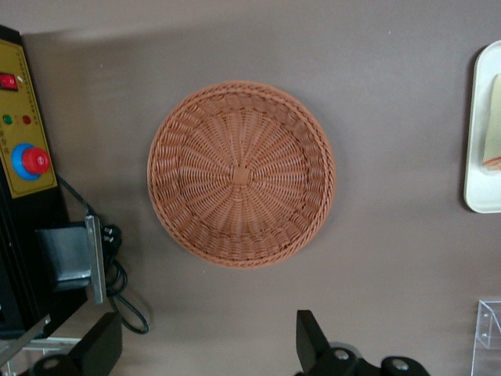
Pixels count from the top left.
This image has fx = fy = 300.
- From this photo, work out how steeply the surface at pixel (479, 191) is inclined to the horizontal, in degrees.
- Approx. 1°
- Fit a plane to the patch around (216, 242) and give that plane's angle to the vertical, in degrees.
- Approx. 34°
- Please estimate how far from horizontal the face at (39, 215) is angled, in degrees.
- Approx. 86°
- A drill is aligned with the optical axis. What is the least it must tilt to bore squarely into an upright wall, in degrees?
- Approx. 77°
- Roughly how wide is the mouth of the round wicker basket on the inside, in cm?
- Approx. 27.1 cm
